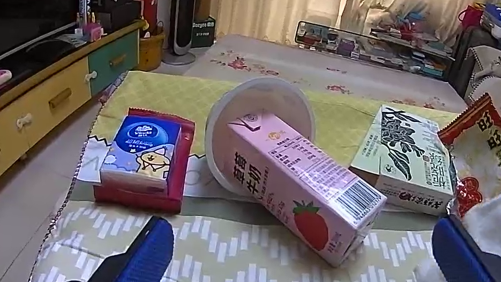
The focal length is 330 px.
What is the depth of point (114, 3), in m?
1.532
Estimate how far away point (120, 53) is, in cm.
166.3
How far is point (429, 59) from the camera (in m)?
2.422
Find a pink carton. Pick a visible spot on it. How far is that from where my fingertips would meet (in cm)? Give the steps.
Where the fingertips would meet: pixel (298, 218), depth ≈ 13.1 cm
Pink carton: pixel (323, 203), depth ≈ 19.6 cm
Ahead = object depth − fingertip depth = 19.6 − 13.1 = 6.5 cm
Right of the fingertips ≈ 1.5 cm
Down from the fingertips ≈ 0.8 cm
Total distance = √(ahead² + right² + down²) = √(6.5² + 1.5² + 0.8²) = 6.7 cm
